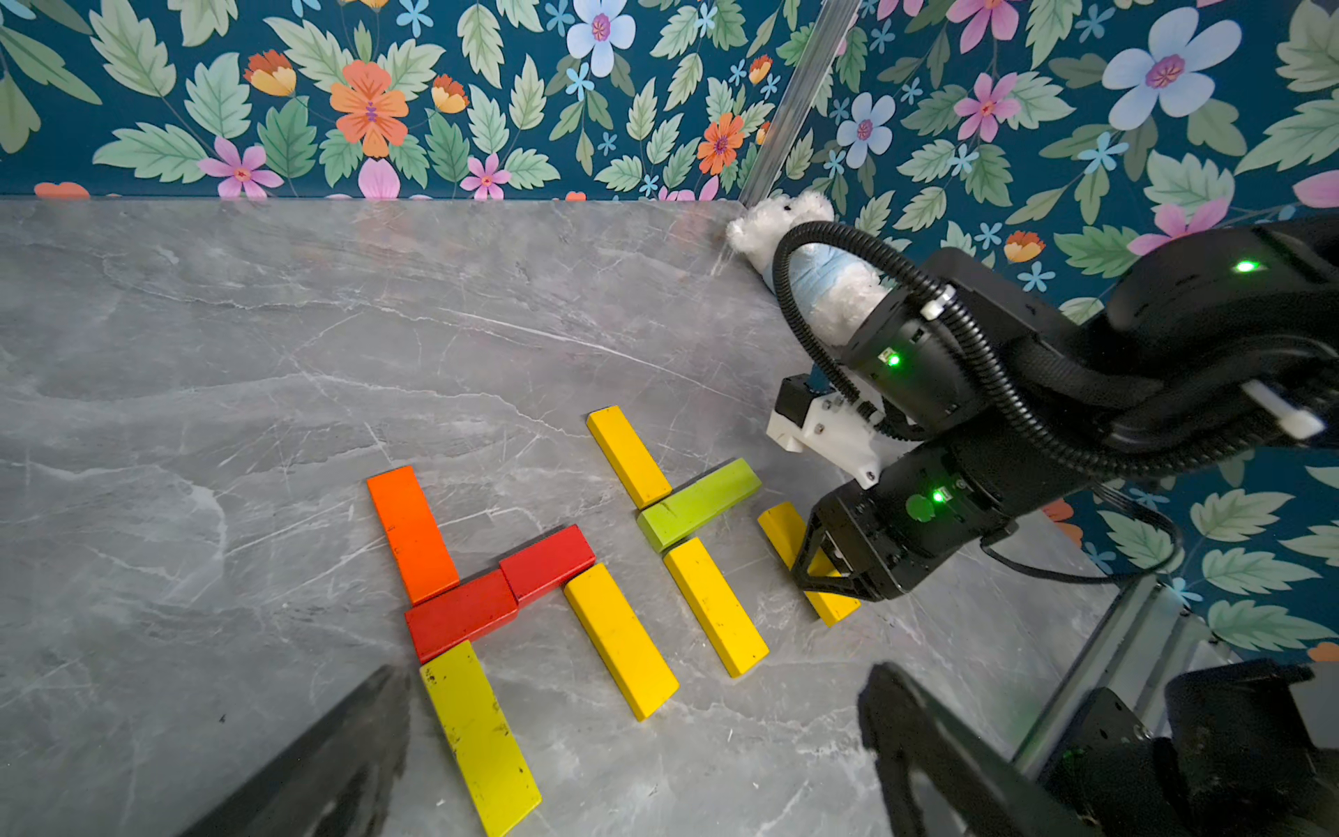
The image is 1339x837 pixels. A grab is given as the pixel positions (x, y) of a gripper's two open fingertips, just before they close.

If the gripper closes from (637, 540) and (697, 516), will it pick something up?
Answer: No

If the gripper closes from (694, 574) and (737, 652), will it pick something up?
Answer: No

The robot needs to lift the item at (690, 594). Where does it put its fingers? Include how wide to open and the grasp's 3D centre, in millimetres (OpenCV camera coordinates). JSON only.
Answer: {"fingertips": [[678, 633], [741, 582]], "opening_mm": 68, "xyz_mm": [48, 129, 348]}

